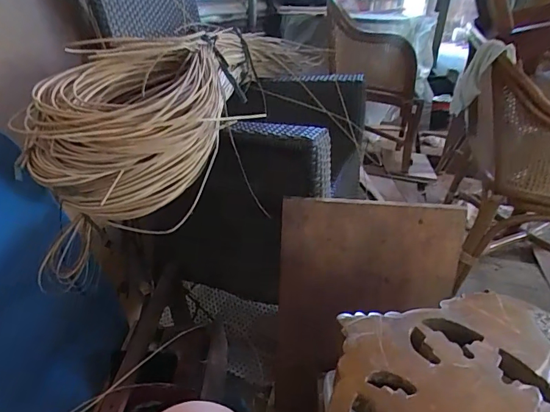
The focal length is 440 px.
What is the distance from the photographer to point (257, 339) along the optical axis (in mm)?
1145

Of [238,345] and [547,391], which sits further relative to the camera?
[238,345]

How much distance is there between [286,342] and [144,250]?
436mm

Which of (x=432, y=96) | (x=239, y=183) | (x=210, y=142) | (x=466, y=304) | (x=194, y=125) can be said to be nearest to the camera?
(x=466, y=304)

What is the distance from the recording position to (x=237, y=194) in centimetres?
97.0

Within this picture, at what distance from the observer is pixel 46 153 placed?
63.5 centimetres

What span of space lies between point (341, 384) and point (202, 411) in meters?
0.18

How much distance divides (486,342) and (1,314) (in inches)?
29.78

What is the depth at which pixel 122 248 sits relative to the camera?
1144 mm

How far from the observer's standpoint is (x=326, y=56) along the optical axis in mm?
1554

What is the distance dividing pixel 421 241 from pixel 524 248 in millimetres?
957

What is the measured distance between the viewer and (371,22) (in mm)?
1922

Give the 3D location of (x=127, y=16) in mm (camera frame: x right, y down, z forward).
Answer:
(-444, -568, 1328)

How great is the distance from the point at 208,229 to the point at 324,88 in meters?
0.55

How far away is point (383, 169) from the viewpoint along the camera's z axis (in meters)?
2.07

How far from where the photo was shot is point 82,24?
139.2 centimetres

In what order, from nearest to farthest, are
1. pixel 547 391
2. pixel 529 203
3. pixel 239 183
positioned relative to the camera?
pixel 547 391, pixel 239 183, pixel 529 203

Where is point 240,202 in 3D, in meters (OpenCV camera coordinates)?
(-0.077, -0.009, 0.988)

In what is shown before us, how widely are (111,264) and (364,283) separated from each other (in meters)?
0.66

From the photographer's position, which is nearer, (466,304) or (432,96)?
(466,304)

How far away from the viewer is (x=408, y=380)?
1.216ft

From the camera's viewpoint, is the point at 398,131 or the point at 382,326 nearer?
the point at 382,326

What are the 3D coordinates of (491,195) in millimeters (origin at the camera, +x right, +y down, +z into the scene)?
(604, -28, 1236)
